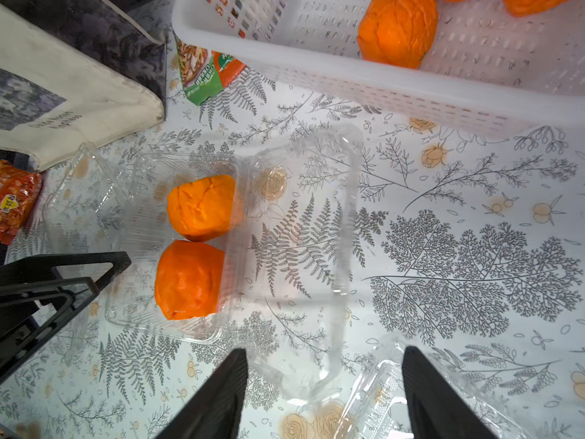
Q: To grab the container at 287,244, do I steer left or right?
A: Left.
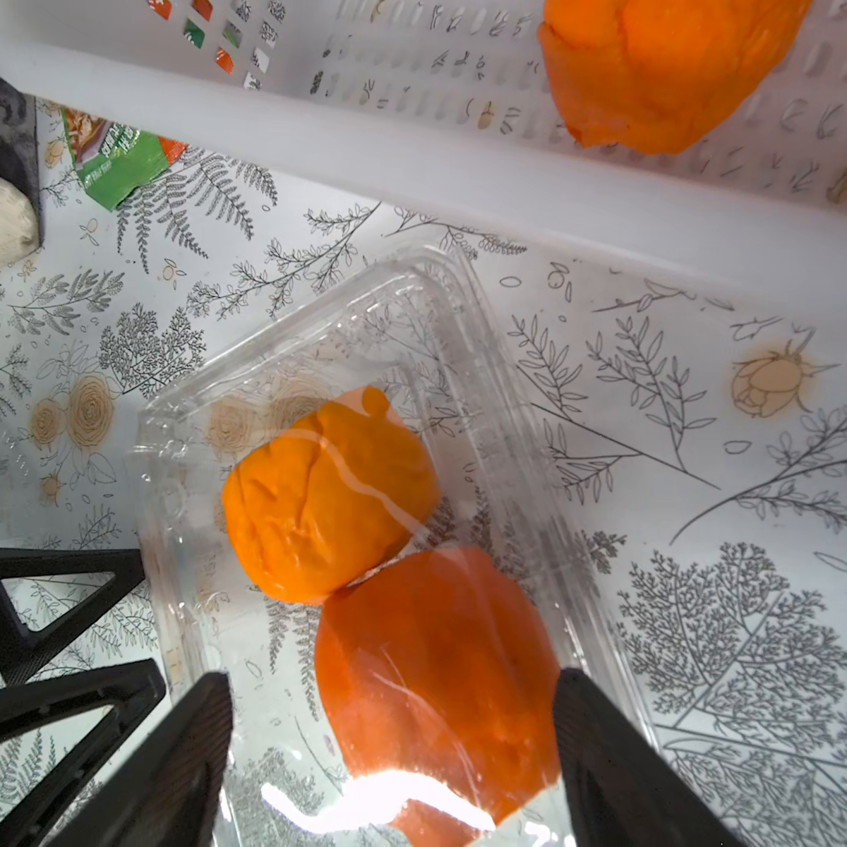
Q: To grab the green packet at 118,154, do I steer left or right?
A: Left.
